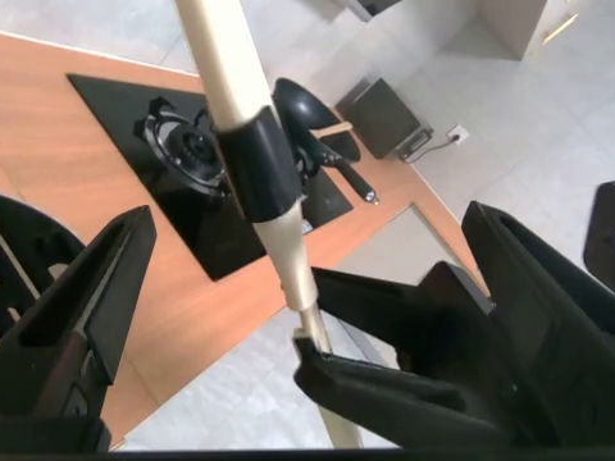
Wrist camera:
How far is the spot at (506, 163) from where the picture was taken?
2024 millimetres
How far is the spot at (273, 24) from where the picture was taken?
1066 millimetres
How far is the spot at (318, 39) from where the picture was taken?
1292 millimetres
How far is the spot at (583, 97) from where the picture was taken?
1874 millimetres
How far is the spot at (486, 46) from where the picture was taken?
1986 millimetres
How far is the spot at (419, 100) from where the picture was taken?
2069 millimetres
